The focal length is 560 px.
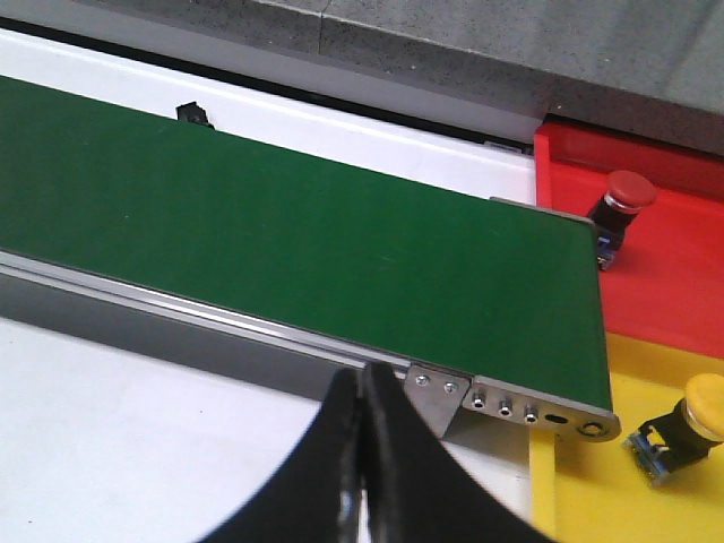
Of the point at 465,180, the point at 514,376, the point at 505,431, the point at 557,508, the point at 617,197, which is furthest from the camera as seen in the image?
the point at 465,180

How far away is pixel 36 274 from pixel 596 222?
15.37 inches

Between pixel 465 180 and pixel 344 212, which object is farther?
pixel 465 180

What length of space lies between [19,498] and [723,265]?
0.540 meters

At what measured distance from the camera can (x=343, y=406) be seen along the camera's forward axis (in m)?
0.094

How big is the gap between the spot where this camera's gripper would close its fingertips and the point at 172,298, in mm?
218

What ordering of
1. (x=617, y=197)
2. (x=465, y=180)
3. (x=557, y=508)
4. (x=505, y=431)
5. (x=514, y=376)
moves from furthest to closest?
(x=465, y=180), (x=617, y=197), (x=505, y=431), (x=557, y=508), (x=514, y=376)

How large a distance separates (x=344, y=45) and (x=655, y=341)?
1.176 ft

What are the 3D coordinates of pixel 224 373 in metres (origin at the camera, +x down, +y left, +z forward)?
(0.073, 0.085, 0.352)

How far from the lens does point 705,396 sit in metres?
0.298

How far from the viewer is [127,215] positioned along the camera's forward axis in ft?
1.112

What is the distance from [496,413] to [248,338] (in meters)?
0.142

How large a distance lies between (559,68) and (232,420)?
1.314ft

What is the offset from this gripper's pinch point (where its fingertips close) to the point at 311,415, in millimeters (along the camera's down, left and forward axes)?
(65, 32, 229)

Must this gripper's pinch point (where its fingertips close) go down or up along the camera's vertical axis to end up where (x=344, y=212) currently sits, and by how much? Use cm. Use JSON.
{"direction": "up", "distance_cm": 6.2}

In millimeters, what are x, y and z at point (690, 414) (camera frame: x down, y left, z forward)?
(83, -176, 297)

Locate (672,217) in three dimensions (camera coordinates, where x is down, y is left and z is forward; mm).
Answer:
(-37, -291, 521)

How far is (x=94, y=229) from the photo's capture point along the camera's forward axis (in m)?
0.329

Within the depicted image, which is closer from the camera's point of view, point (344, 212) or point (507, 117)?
point (344, 212)

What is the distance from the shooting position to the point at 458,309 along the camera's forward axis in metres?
0.325

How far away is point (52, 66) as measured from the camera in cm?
56.3

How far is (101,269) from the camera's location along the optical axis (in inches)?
12.24

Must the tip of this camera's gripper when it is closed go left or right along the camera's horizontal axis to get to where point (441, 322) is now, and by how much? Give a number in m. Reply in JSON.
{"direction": "right", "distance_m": 0.044}

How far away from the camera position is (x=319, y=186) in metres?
0.380

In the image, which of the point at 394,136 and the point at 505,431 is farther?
the point at 394,136

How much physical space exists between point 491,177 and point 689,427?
0.953 ft

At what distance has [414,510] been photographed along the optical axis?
0.215 ft
